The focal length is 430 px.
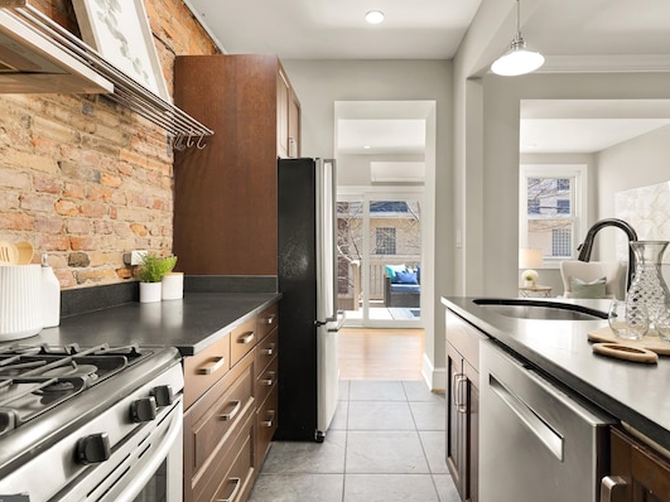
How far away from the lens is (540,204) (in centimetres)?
652

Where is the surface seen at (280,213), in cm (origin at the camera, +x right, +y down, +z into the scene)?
(-32, -22, 259)

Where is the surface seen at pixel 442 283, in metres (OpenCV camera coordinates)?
(0.91, 0.27, 3.58)

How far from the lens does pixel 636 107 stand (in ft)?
11.8

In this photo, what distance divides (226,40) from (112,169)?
6.08ft

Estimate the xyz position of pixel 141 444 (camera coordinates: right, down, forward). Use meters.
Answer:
(-0.40, 0.40, 0.89)

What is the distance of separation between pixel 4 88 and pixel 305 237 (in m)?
1.58

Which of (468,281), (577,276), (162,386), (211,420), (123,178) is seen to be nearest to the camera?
(162,386)

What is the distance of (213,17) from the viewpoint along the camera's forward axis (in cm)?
301

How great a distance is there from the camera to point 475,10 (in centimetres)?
285

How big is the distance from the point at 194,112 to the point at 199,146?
0.70 ft

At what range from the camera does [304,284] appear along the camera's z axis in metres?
2.56

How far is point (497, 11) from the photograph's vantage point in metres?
2.47

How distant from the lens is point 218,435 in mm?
1468

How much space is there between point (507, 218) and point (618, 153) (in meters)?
3.83

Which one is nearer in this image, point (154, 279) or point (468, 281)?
point (154, 279)

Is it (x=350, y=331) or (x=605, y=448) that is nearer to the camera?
(x=605, y=448)

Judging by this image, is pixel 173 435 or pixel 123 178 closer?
pixel 173 435

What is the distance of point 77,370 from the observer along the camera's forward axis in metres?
0.88

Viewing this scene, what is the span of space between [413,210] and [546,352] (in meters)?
5.49

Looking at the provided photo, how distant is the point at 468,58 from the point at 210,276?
2.35m

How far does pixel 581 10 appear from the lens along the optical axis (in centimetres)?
277

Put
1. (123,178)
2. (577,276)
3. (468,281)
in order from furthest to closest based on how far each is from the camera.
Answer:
(577,276)
(468,281)
(123,178)
